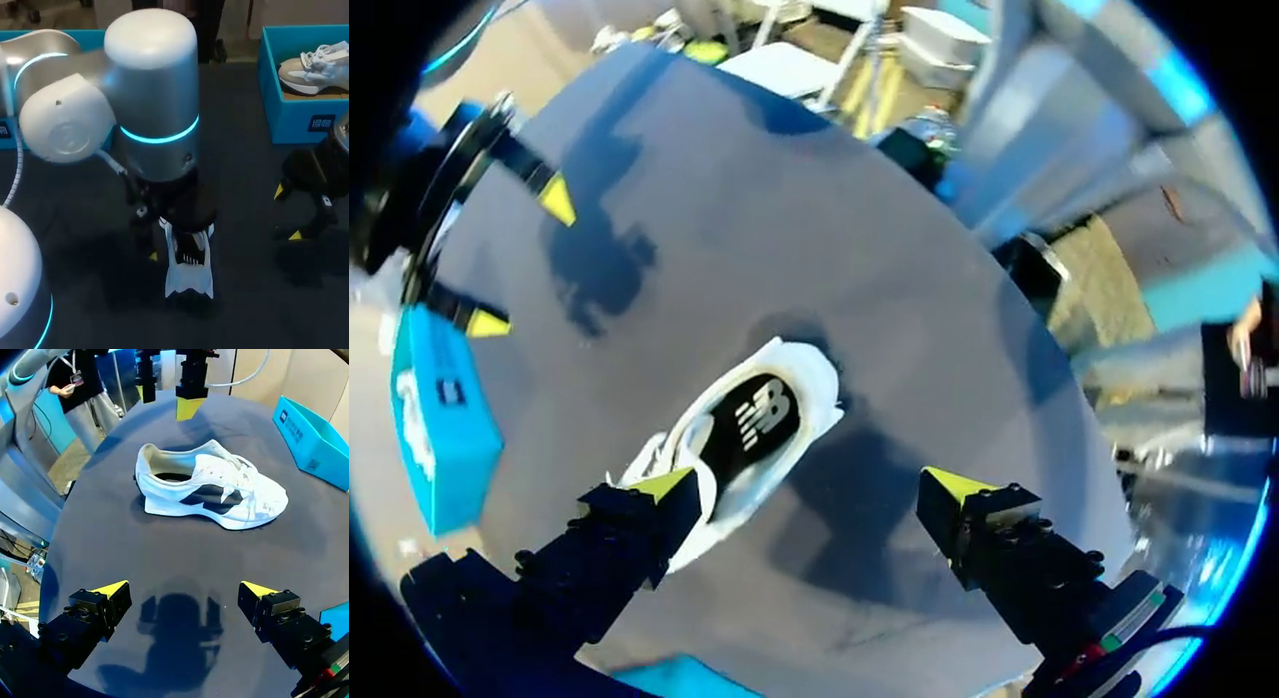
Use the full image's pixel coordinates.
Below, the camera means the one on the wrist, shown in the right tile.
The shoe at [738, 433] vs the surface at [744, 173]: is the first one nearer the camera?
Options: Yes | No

Yes

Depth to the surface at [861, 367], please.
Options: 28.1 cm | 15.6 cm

28.1 cm

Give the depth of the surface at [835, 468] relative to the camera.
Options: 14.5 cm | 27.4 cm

27.4 cm

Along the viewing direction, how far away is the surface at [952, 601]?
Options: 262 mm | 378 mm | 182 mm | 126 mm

262 mm

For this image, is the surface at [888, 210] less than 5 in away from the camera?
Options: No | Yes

No

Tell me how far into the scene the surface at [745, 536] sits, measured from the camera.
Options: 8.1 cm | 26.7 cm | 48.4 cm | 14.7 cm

26.7 cm

